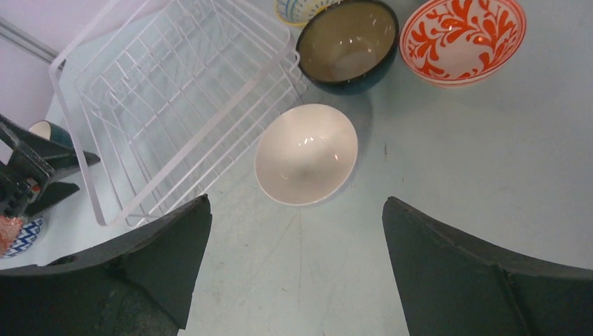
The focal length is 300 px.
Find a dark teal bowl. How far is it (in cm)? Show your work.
Pixel: (347, 43)
Opposite edges: (296, 47), (396, 47)
Apparent size = 396 - 296 = 100 px
Actual size ≈ 12.3 cm
Distance = focal length * actual size / apparent size = 300 * 12.3 / 100 = 36.9 cm
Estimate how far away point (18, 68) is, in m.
0.756
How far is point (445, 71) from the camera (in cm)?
34.6
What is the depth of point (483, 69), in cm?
31.8
